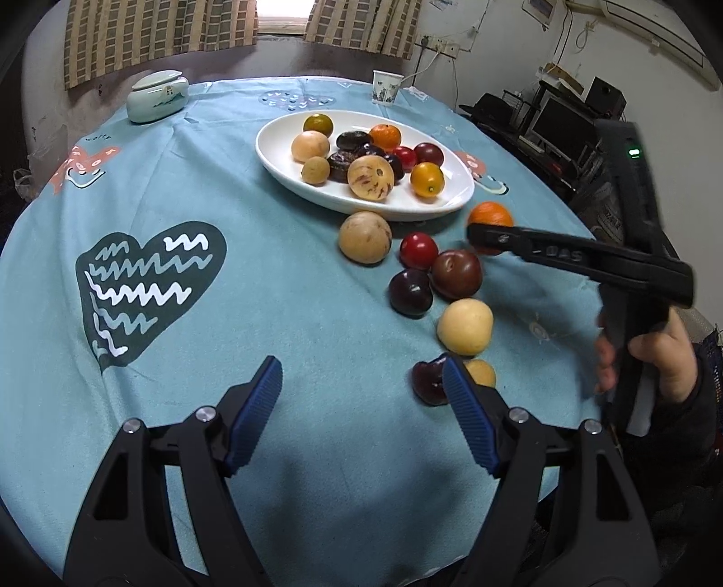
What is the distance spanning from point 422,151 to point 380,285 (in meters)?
0.207

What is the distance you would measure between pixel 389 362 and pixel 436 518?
10.2cm

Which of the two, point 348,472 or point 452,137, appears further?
point 452,137

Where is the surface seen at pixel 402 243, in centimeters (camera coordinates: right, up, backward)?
(3.3, 3.4, -21.7)

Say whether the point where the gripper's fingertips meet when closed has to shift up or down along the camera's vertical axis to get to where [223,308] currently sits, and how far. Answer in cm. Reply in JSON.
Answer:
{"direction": "up", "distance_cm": 2.1}

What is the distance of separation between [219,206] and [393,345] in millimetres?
193

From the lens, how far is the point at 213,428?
0.066 meters

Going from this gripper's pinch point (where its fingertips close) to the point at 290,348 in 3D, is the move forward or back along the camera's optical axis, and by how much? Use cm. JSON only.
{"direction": "forward", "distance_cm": 2.9}

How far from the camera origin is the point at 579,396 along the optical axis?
0.171 metres

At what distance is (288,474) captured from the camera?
11.3 centimetres

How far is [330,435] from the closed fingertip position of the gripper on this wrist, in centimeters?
4.7

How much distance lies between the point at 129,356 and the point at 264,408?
0.114 metres

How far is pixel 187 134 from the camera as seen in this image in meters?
0.307

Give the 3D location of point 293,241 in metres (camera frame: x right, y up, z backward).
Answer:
(-0.053, 0.035, -0.214)

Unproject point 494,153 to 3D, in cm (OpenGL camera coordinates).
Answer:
(26.6, 26.5, -46.2)

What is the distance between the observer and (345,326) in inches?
6.98

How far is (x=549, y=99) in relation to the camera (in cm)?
104.4

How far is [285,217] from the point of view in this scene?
229 mm

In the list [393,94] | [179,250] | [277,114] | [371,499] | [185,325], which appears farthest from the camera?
[393,94]

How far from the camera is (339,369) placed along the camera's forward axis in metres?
0.158

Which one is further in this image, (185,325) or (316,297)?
(316,297)

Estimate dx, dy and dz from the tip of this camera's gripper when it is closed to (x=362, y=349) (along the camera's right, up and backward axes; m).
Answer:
(0.001, -0.004, -0.039)

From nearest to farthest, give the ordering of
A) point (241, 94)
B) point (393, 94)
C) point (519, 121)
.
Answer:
point (241, 94) < point (393, 94) < point (519, 121)

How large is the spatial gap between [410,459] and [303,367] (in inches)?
3.20

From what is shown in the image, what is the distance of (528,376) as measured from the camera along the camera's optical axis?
0.585 ft

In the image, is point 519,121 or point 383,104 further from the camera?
point 519,121
